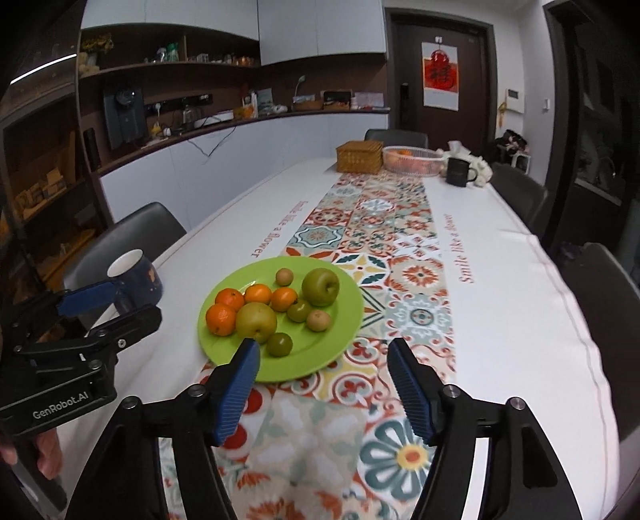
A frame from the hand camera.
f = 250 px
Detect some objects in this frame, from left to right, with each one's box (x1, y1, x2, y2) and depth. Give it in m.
dark blue mug: [107, 249, 163, 316], 0.319 m
green plate: [198, 256, 364, 382], 0.267 m
orange tangerine: [205, 303, 236, 336], 0.272 m
orange tangerine: [215, 288, 245, 312], 0.308 m
green pear: [236, 302, 277, 344], 0.267 m
orange tangerine: [244, 284, 272, 305], 0.323 m
orange tangerine: [271, 287, 298, 312], 0.317 m
small brown round fruit: [276, 268, 294, 286], 0.362 m
small brown round fruit: [306, 310, 332, 332], 0.287 m
woven brown basket: [336, 140, 383, 174], 0.834 m
black chair: [364, 129, 428, 148], 1.202 m
white plastic basket: [382, 146, 445, 177], 0.811 m
black mug: [446, 157, 478, 187], 0.722 m
black chair: [490, 163, 548, 230], 0.560 m

